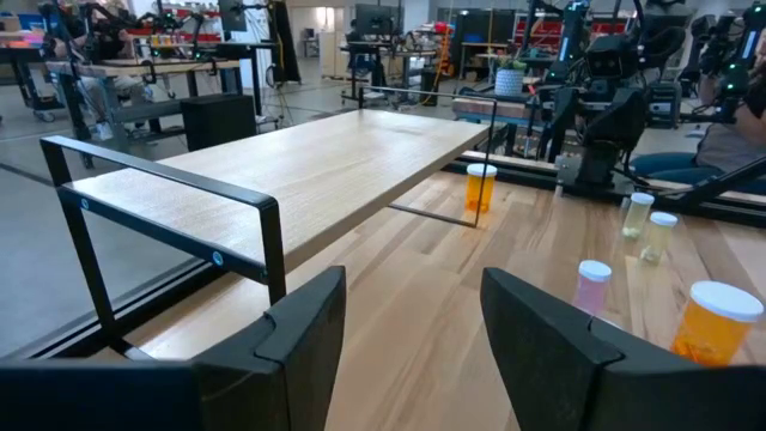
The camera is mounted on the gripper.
Input: Do I correct left or right to get aligned with the small pink bottle?
Output: I'd say right.
Input: How much more forward travel do the fingers need to be level with the small pink bottle?
Output: That'd be 21.5 cm.
